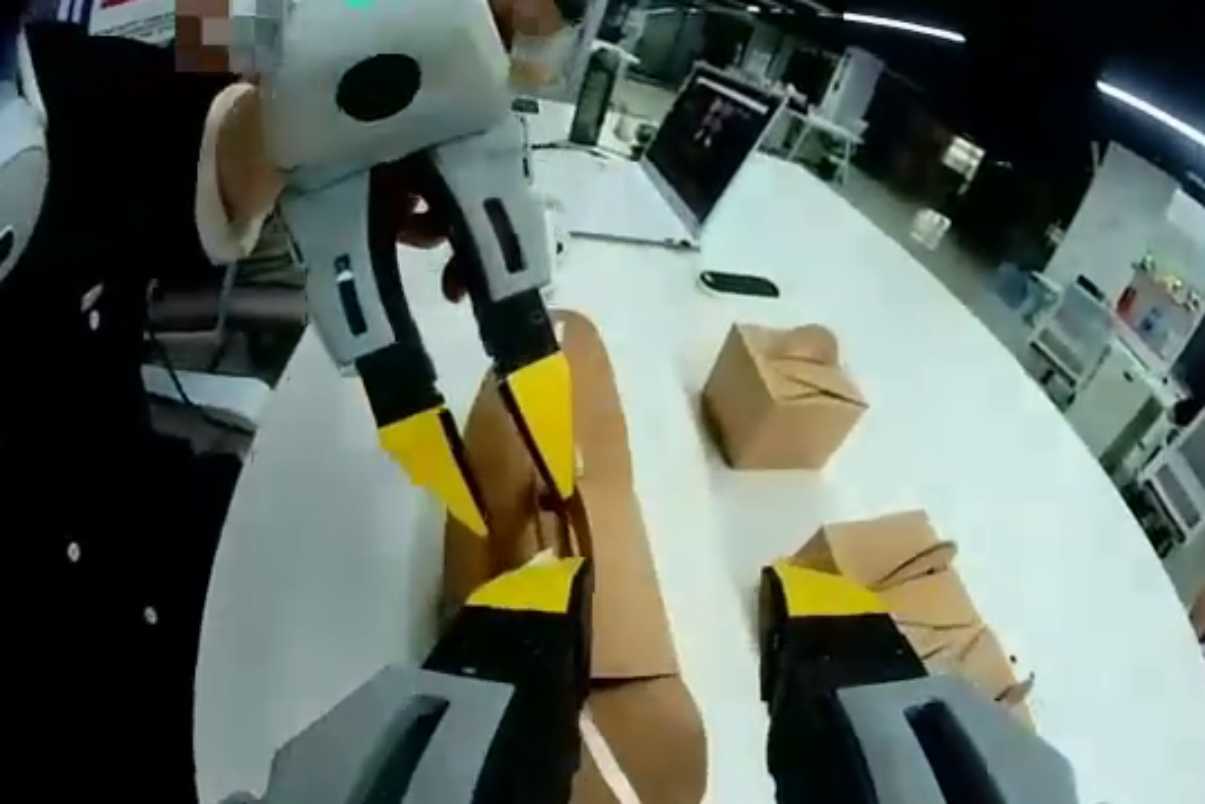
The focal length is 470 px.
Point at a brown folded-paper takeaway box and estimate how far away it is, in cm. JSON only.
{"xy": [782, 403], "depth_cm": 33.4}
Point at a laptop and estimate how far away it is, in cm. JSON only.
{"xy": [660, 196], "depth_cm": 80.9}
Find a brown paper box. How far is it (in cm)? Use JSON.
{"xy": [642, 706], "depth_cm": 14.3}
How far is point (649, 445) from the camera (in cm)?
37.1
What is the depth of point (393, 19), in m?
0.07
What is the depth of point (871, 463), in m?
0.43
